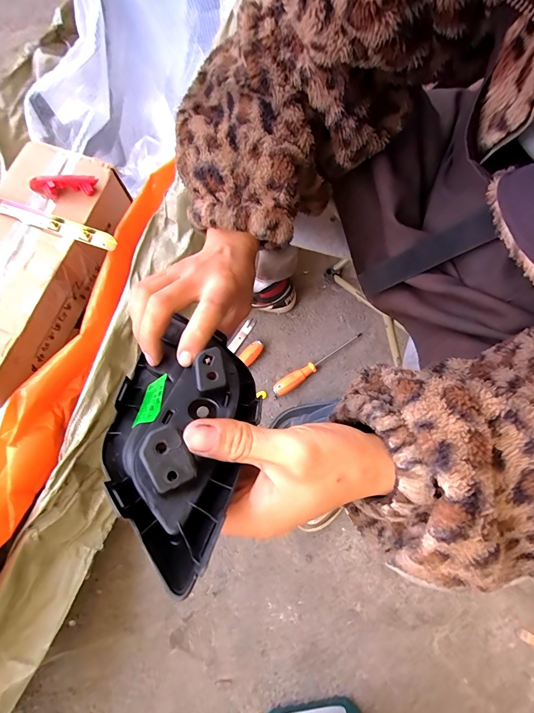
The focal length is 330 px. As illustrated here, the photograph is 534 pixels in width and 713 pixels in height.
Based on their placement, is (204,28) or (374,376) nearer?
(374,376)

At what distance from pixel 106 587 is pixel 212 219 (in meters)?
0.787

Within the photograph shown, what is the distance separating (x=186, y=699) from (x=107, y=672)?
0.167m

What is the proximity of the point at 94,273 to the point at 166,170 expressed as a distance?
0.874 ft

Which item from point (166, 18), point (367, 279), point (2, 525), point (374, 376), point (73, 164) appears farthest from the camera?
point (166, 18)

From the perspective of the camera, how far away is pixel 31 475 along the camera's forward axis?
1.962 ft

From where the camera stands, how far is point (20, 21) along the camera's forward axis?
910 millimetres

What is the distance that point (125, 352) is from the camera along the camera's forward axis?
65.0 centimetres

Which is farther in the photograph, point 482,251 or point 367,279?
point 367,279

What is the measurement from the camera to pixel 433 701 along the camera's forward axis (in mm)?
623

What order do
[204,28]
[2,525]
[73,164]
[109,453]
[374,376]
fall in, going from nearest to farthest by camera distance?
1. [109,453]
2. [374,376]
3. [2,525]
4. [73,164]
5. [204,28]

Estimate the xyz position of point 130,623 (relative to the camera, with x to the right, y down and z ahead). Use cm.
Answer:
(-28.1, 54.6, 66.7)

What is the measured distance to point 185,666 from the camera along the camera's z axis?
25.87 inches

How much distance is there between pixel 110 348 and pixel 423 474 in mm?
597

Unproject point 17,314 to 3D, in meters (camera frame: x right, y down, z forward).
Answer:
(-0.450, -0.076, 0.586)

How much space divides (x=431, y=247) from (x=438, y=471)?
0.888 feet

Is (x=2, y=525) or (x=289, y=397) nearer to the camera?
(x=2, y=525)

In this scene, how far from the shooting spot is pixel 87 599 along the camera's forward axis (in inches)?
27.11

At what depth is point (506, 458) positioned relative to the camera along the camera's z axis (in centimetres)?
20.0

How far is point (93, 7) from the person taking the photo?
2.415 ft

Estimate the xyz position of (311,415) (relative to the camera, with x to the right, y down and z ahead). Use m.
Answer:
(0.097, 0.127, 0.701)

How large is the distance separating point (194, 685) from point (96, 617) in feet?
0.783

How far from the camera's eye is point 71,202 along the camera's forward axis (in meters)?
0.629
